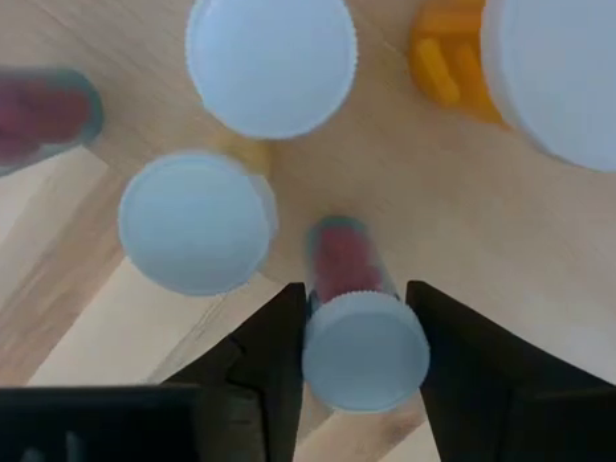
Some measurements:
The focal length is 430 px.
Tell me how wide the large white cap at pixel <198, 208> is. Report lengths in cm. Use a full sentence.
A gripper closing on the large white cap at pixel <198, 208> needs an opening of about 2.6 cm.
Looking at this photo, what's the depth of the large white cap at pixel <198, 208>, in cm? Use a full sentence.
The estimated depth of the large white cap at pixel <198, 208> from the camera is 7.3 cm.
